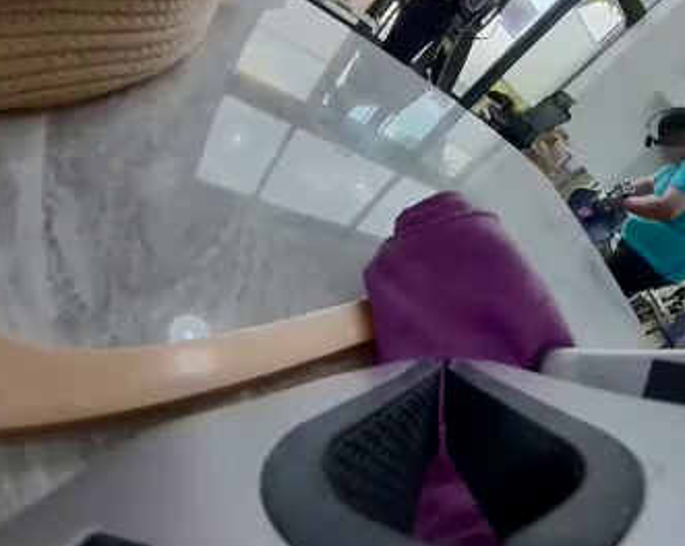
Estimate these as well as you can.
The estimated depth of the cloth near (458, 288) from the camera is 13.2 cm.
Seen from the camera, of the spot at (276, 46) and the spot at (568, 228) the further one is the spot at (568, 228).
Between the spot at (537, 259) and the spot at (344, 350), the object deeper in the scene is the spot at (537, 259).
